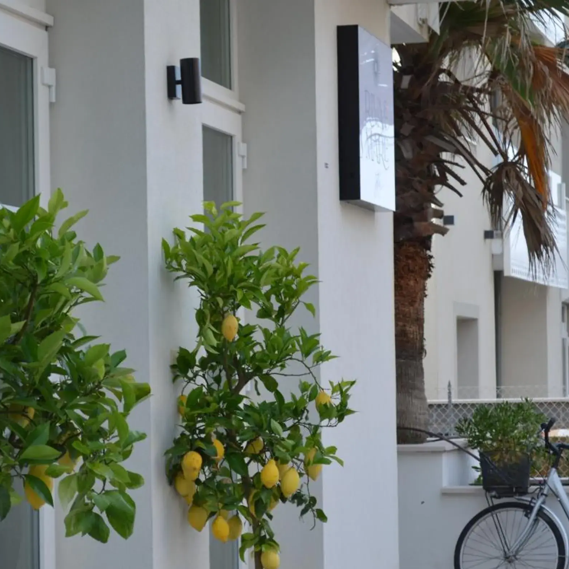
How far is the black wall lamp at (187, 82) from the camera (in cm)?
496.9
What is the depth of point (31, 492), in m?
2.920
